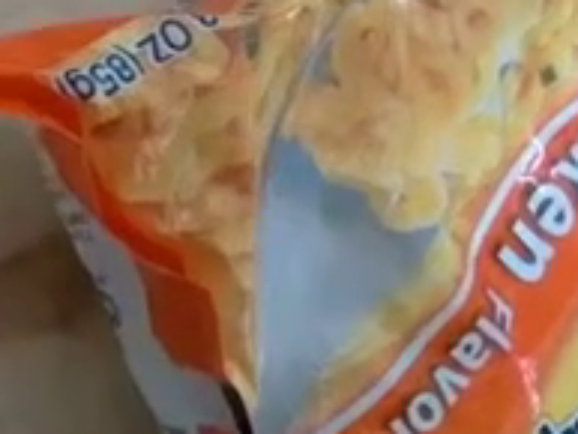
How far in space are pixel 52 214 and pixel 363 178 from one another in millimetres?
44

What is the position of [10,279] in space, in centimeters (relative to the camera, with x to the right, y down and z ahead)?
(-3.8, 0.8, 12.7)

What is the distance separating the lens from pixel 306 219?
0.11 metres

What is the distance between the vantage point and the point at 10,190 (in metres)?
0.13

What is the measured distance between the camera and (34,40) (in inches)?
4.26

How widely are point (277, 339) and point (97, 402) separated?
0.127 feet

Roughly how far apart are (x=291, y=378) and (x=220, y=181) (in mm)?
24

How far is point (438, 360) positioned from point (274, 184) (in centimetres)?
3.1

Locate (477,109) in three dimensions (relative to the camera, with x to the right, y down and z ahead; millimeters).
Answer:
(23, -13, 128)

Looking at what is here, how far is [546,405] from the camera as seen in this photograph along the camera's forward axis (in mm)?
129

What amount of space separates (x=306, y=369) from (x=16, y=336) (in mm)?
42

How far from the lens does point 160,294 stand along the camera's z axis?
10.6 cm

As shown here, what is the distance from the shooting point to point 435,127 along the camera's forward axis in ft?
0.40

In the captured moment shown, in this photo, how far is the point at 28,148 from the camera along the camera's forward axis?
12.9 centimetres

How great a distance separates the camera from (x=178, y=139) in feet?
0.35

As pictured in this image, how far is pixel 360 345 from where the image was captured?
11.5 centimetres

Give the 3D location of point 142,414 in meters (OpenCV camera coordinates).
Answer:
(-0.022, 0.029, 0.139)

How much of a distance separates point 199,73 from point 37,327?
0.04 metres
